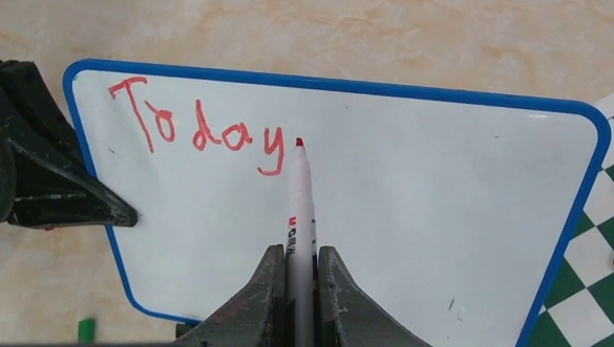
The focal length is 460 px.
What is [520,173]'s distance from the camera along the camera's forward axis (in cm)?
24.5

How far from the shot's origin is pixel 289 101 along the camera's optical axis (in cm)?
25.4

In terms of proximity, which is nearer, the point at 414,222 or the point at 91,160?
the point at 414,222

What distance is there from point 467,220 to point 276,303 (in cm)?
20.2

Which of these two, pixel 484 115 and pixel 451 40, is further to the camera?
pixel 451 40

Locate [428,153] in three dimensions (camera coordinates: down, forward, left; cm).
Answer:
(-1.1, 25.0, -6.7)

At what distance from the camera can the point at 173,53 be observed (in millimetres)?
487

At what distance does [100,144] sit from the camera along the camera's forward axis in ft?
0.967

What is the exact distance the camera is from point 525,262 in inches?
10.69

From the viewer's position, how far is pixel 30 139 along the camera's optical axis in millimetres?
291

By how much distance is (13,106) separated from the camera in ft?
0.951

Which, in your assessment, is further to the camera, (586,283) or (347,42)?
(347,42)

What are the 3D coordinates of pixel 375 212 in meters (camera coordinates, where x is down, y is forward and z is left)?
(0.024, 0.276, -0.042)

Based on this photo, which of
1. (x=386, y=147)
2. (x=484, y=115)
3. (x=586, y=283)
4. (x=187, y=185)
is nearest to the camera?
(x=484, y=115)

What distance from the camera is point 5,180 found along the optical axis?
0.813 ft

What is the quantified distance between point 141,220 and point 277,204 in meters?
0.103

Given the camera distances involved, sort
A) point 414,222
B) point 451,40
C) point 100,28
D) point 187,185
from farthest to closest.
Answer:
point 100,28 > point 451,40 > point 187,185 > point 414,222

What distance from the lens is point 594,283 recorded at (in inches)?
13.69

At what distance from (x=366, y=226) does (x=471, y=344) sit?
0.401 feet

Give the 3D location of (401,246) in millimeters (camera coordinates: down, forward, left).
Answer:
(47, 285, -60)

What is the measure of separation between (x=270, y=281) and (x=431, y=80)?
0.372 m

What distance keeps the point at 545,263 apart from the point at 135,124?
0.265 metres

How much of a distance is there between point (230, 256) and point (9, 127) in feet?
0.524
